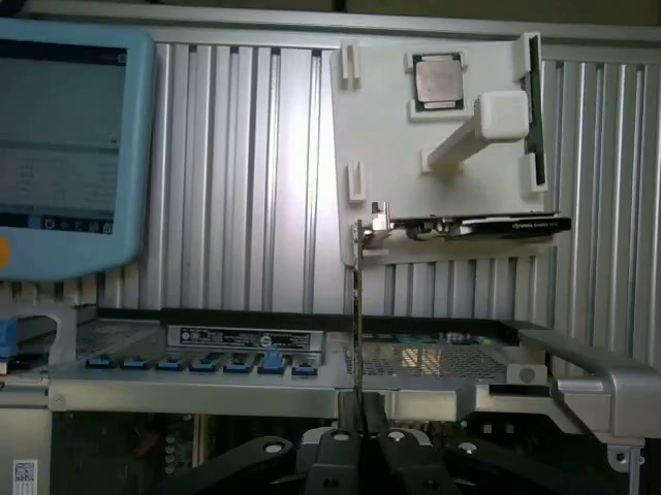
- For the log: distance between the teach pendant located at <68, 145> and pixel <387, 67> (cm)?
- ~29.4cm
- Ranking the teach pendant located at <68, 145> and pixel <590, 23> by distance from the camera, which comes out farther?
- pixel <590, 23>
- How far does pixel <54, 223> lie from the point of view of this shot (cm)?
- ~34.3cm
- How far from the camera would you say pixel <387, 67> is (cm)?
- ~38.2cm
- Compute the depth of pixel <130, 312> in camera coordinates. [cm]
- ~37.2cm
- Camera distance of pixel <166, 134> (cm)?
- ~38.3cm
